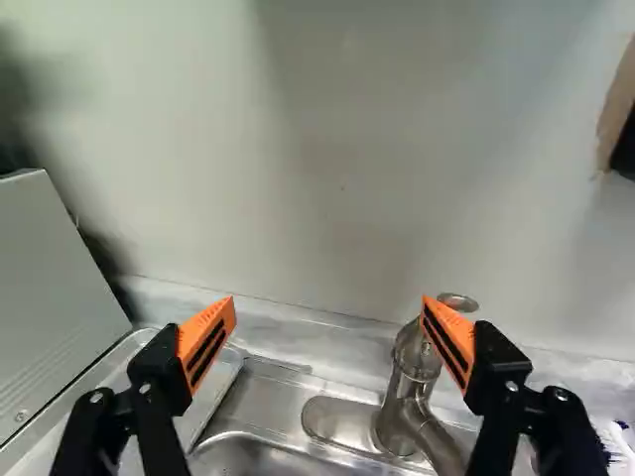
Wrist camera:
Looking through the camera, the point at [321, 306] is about 38.2 cm away.
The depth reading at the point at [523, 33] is 18.1 cm.
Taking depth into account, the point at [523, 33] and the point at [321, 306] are 37.5 cm apart.
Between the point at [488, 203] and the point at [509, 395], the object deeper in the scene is the point at [488, 203].
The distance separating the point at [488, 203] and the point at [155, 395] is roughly 30.9 cm.
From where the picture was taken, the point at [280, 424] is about 32.8 cm away.
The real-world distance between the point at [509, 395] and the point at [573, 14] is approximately 27.8 cm.
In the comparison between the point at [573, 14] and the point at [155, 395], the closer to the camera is the point at [155, 395].
